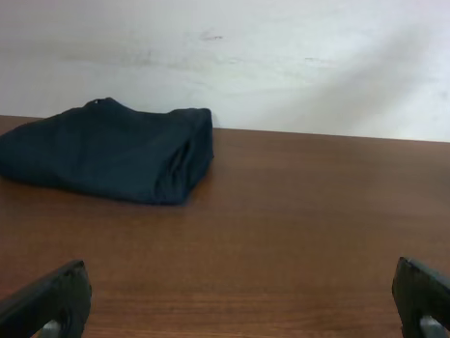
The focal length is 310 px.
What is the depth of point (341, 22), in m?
0.541
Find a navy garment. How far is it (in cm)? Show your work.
Position in the image: (111, 151)
Edge pixels: (0, 136), (210, 160)
Size in the image = sqrt((210 - 0)**2 + (160 - 136)**2) = 211 px
Actual size ~ 28.3 cm
Distance from the camera = focal length * actual size / size in the image = 310 * 28.3 / 211 = 41.6 cm
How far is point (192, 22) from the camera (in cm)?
54.0
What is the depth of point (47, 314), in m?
0.075
